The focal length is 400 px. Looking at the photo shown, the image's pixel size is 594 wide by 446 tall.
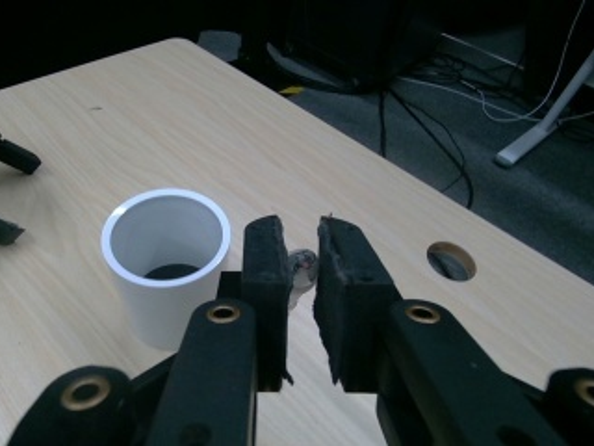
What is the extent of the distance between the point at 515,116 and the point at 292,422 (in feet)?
6.703

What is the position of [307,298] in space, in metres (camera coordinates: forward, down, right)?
(0.362, 0.067, 0.008)

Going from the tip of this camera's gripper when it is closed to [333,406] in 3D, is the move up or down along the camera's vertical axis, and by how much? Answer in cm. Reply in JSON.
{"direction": "down", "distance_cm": 13.0}

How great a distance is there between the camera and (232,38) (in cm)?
199.5

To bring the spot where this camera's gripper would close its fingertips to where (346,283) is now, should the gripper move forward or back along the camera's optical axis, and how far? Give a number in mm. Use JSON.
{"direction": "back", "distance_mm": 37}

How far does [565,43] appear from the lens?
70.56 inches

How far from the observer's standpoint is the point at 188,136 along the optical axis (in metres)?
0.484

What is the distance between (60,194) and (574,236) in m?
1.601

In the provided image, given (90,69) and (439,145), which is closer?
(90,69)

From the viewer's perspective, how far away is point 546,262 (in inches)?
17.55

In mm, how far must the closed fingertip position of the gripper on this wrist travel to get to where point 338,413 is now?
235

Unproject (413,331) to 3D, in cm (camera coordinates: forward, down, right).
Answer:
(6.7, 1.8, 1.8)

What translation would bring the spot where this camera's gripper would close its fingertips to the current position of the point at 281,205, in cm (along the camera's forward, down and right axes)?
(32.1, -2.5, -1.7)

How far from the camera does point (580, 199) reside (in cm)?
161.1

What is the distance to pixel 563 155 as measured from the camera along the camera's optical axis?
1802 mm

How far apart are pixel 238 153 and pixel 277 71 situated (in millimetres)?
1498

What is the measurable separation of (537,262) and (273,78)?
62.58 inches

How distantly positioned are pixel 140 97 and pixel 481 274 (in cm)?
46.2

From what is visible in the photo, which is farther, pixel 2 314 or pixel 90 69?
pixel 90 69

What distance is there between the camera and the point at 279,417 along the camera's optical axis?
0.958ft

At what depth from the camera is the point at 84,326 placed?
0.309 m

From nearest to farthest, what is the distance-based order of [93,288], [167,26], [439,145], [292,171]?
1. [93,288]
2. [292,171]
3. [167,26]
4. [439,145]

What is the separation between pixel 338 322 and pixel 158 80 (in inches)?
22.20

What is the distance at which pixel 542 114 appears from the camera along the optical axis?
197.7 cm

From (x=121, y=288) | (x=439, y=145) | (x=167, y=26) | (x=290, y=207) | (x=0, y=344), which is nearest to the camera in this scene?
(x=121, y=288)

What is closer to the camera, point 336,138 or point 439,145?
point 336,138

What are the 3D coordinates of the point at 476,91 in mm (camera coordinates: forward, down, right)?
(2050, -643, 871)
